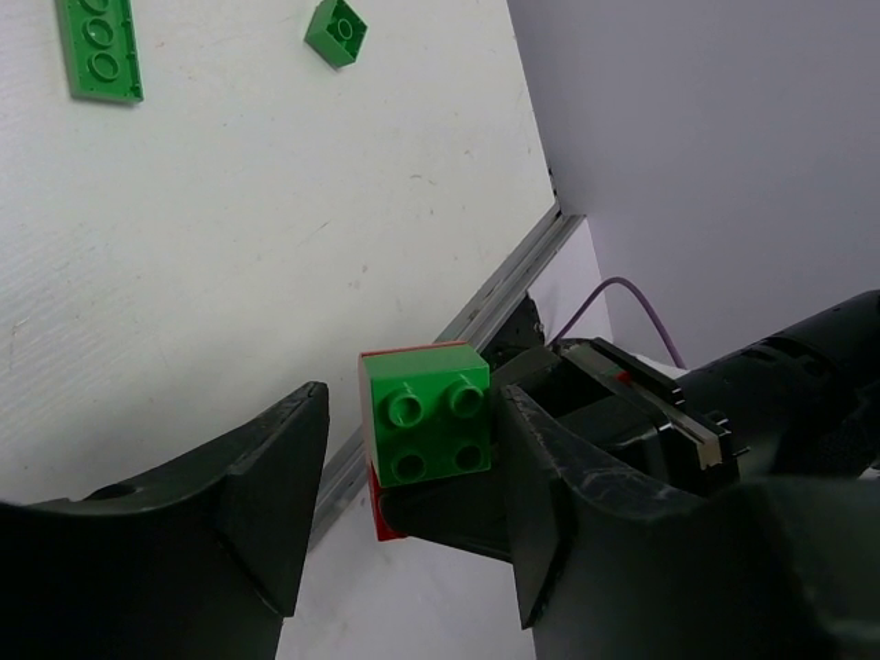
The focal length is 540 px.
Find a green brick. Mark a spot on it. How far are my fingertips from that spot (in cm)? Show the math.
Where the fingertips would meet: at (410, 396), depth ≈ 14.9 cm
Green brick: at (422, 395), depth ≈ 14.2 cm
Forward = object depth − fingertip depth = 14.2 − 14.9 = -0.7 cm
Right of the fingertips ≈ 0.4 cm
Down from the fingertips ≈ -0.1 cm
Distance = √(forward² + right² + down²) = √((-0.7)² + 0.4² + (-0.1)²) = 0.8 cm
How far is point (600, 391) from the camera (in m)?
0.17
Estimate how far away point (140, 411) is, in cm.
31.2
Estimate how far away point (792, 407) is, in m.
0.18
